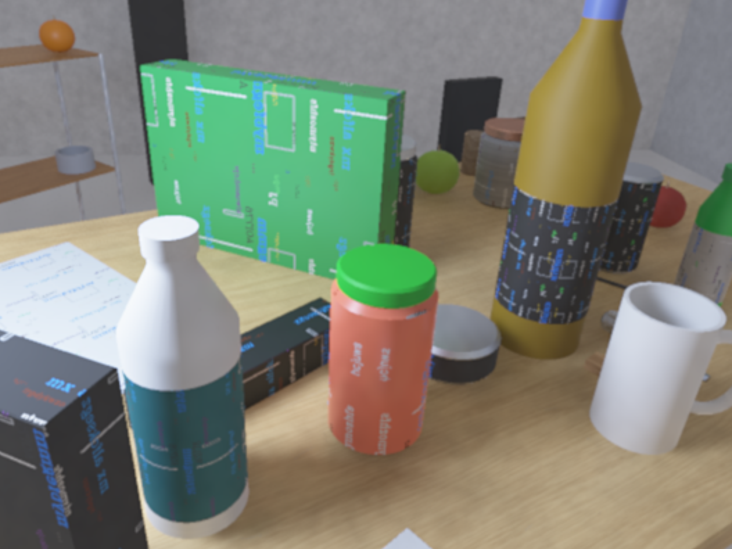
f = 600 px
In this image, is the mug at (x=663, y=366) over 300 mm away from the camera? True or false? true
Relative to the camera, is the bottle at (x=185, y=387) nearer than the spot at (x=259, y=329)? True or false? true
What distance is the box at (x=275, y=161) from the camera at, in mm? 638 mm
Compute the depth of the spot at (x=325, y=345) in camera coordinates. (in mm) 530 mm
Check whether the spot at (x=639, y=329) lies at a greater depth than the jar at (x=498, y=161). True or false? false
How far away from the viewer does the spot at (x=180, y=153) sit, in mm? 684 mm
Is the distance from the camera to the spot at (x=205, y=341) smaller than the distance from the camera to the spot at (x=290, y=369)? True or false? true
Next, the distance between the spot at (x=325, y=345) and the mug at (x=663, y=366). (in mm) 266 mm
